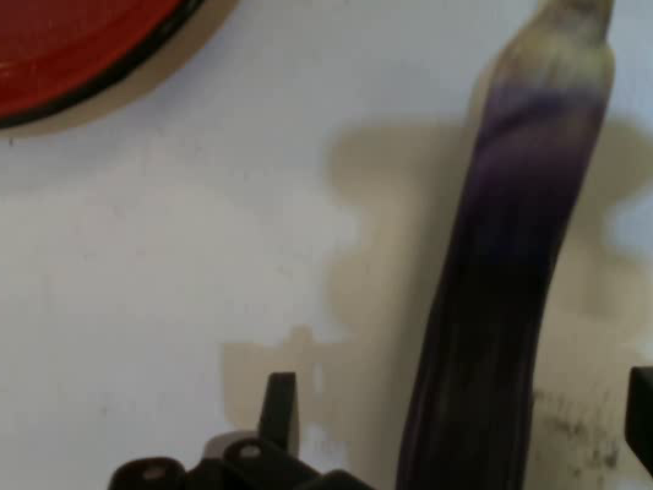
Input: Point to an eggplant, then give the depth in cm.
Output: (505, 289), 20 centimeters
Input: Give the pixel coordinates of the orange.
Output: I don't see the orange anywhere in the frame.
